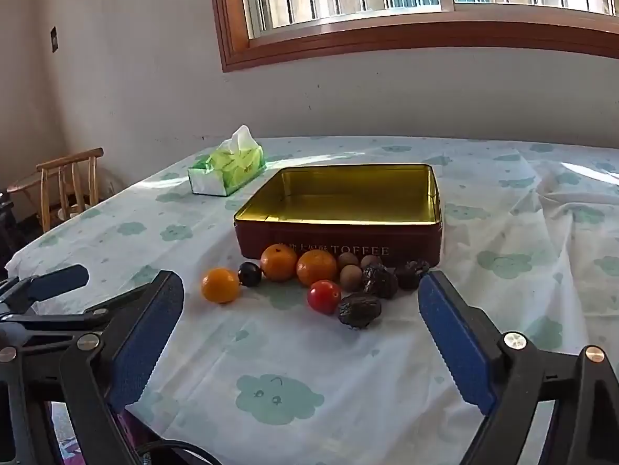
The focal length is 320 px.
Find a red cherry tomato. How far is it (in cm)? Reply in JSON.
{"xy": [323, 296], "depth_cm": 27.1}
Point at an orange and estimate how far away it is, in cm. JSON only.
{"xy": [317, 265], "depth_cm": 30.5}
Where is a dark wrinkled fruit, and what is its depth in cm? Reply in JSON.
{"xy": [358, 310], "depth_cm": 24.7}
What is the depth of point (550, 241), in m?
0.282
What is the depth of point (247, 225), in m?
0.367
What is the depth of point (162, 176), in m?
0.735
